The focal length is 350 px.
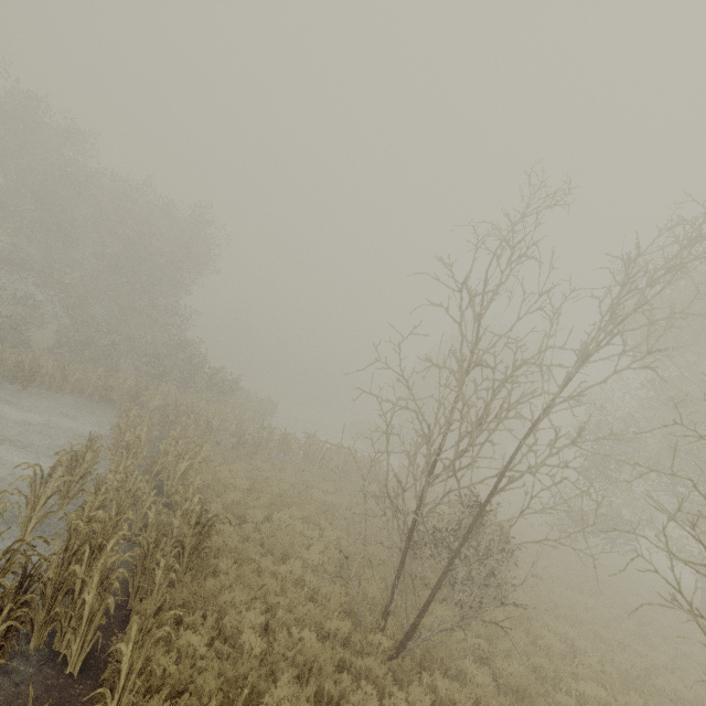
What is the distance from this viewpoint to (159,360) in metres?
25.4

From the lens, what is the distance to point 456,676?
752 centimetres

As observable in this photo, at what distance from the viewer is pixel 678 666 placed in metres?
10.5

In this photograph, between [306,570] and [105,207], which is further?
[105,207]

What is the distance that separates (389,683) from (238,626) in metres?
2.91

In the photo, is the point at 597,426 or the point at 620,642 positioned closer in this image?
the point at 620,642

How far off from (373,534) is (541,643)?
5.37 m

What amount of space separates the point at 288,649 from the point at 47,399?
1753cm

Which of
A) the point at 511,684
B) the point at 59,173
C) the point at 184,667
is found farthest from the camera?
the point at 59,173

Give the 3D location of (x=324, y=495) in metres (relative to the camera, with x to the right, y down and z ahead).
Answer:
(-1.19, 6.02, 14.88)

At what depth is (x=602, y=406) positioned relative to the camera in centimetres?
1664

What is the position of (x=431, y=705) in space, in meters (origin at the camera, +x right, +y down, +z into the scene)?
(1.48, 6.61, 6.62)

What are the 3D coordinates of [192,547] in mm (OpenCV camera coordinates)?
(-3204, 3887, 7047)

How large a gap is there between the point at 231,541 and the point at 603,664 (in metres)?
10.7

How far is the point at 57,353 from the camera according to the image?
26.2 meters

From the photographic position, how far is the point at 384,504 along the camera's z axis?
6637 mm

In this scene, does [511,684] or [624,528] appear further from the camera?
[624,528]

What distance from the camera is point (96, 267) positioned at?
26.5 meters

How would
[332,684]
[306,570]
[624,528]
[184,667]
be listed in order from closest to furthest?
[184,667], [332,684], [306,570], [624,528]

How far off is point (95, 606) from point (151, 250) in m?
27.5

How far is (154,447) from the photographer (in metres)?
15.5

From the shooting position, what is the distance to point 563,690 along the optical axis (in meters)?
7.75
